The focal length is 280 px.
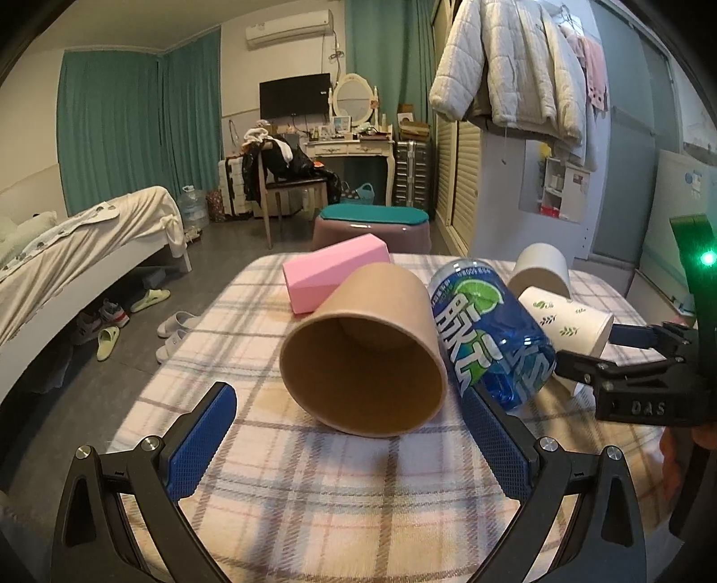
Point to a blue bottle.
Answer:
(491, 332)

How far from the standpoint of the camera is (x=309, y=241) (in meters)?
1.897

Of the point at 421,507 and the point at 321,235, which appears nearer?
the point at 421,507

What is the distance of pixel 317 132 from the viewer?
2.138 m

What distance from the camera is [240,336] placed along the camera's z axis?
0.240m

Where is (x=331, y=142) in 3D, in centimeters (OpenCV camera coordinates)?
(-13.9, -136.5, 200.6)

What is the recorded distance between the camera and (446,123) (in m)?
1.687

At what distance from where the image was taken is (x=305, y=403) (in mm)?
156

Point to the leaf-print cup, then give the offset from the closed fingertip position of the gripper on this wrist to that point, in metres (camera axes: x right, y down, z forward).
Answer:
(567,321), offset (0.159, -0.024, 0.023)

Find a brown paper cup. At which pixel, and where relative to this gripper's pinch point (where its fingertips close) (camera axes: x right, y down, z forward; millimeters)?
(365, 354), offset (13, 2, 78)

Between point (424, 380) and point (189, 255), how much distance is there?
2.111 meters

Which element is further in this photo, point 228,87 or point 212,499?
point 228,87

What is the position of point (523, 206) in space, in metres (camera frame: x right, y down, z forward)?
(0.807, -0.462, 1.030)

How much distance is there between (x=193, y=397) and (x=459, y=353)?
0.191 m

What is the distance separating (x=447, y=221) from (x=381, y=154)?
0.773 meters

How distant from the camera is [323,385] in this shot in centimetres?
16.9

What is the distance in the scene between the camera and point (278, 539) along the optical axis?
0.328 ft

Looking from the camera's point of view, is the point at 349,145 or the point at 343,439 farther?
the point at 349,145

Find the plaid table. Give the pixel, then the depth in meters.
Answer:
(359, 502), 0.120 meters

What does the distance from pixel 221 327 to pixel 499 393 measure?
244 mm

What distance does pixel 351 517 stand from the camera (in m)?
0.113

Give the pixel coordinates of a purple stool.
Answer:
(372, 227)

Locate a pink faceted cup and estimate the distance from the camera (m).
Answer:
[334, 271], 0.244 m
